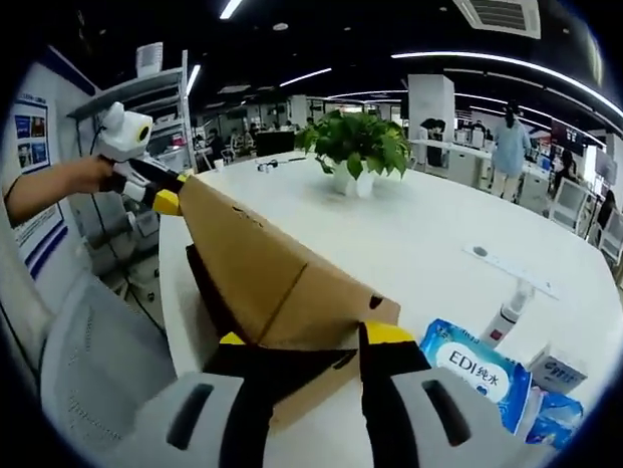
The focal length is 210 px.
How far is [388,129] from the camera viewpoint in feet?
1.88

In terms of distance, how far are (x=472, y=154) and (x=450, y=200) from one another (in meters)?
2.43

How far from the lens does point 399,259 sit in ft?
1.29

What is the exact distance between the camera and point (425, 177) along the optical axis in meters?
0.90

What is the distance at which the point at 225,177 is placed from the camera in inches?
45.40

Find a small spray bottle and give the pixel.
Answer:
(505, 311)

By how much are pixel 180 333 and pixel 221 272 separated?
0.26 metres

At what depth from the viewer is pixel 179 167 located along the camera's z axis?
70.66 inches

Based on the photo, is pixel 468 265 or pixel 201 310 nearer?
pixel 201 310

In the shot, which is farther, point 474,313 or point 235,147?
point 235,147

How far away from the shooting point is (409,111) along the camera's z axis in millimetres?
4472

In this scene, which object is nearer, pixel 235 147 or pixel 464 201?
pixel 464 201

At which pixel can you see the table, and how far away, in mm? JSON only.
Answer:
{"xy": [424, 235], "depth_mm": 459}

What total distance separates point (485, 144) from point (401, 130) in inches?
194.00

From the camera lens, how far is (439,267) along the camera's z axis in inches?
13.98

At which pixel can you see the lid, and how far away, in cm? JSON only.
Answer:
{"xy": [265, 275], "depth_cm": 8.9}

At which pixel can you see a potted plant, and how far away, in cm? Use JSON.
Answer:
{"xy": [355, 149], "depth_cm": 57.9}

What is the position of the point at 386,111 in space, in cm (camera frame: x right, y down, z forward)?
(223.6, -365.2, 529.7)

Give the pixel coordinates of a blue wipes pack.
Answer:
(477, 372)

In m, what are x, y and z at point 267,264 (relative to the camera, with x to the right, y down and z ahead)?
(-0.020, 0.014, 0.092)

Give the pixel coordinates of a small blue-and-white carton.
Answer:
(560, 372)

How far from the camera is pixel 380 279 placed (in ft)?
1.14

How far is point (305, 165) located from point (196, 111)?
19.857ft
